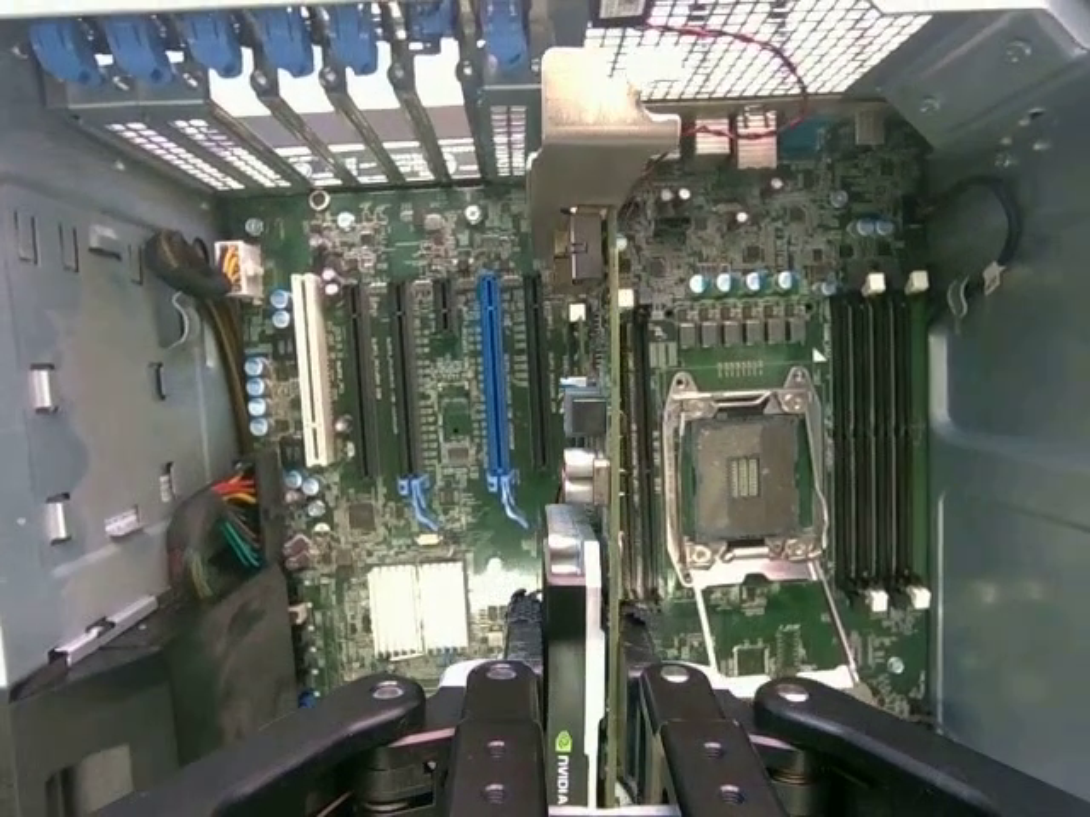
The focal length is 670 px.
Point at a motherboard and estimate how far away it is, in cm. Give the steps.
Position in the image: (430, 370)
Edges: (251, 428), (924, 416)
Apparent size = √((924 − 251)² + (428 − 416)²) = 673 px
True size ≈ 31.7 cm
Depth = focal length × true size / apparent size = 670 × 31.7 / 673 = 31.6 cm
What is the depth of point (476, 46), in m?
0.20
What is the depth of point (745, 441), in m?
0.32
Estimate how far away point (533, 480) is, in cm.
31.7
